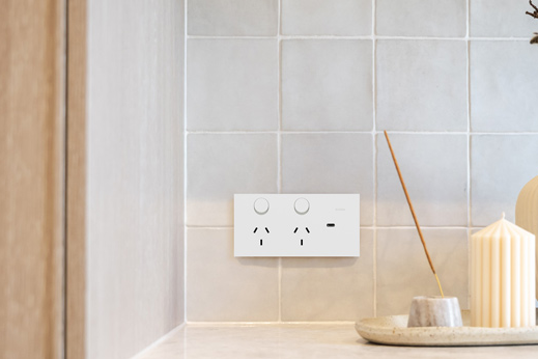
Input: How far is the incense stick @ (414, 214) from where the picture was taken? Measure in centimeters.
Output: 93.9 centimeters
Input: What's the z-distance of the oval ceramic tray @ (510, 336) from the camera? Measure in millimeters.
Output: 792 millimeters
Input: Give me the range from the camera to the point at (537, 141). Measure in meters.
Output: 1.008 meters
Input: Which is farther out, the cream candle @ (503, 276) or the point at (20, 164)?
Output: the cream candle @ (503, 276)
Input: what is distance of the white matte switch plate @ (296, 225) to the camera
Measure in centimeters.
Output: 98.7 centimeters
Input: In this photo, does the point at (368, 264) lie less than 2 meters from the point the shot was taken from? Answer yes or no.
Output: yes
